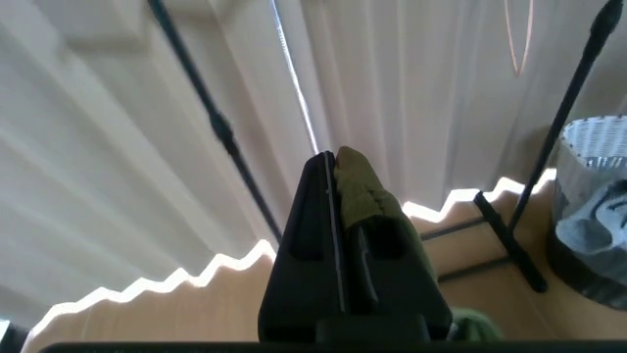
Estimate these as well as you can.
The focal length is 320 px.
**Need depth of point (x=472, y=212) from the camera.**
Roughly 1.237 metres

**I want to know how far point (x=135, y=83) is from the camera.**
Roughly 0.676 metres

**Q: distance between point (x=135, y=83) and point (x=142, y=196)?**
Roughly 0.418 metres

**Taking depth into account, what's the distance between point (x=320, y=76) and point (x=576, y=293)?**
Roughly 1.054 metres

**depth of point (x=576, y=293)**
Roughly 0.993 metres

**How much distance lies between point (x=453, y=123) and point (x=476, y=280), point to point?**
Roughly 0.563 metres

